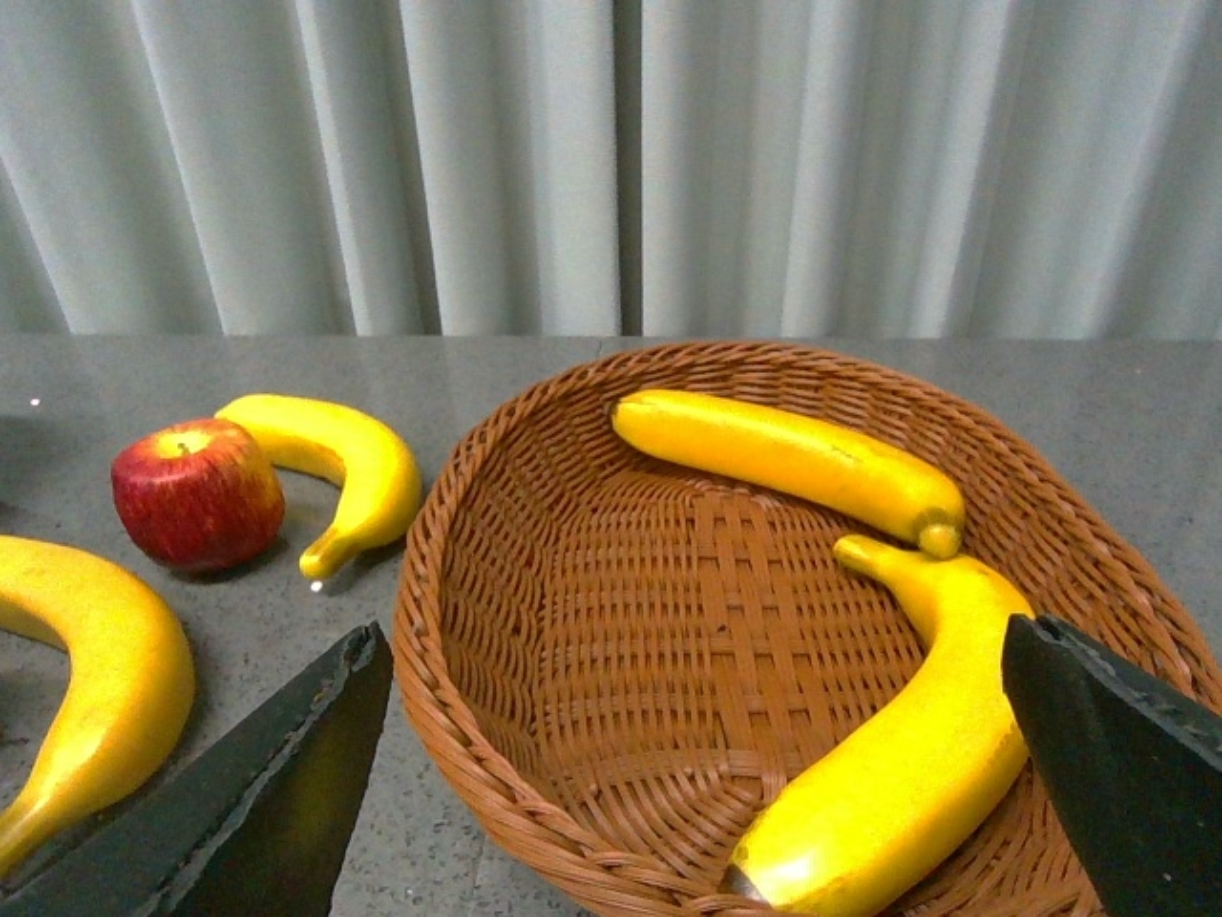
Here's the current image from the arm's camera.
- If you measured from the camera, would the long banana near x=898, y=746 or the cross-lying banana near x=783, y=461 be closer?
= long banana
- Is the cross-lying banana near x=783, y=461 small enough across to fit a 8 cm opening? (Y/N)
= Y
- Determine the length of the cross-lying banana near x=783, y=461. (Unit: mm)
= 180
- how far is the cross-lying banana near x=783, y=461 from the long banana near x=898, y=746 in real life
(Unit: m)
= 0.181
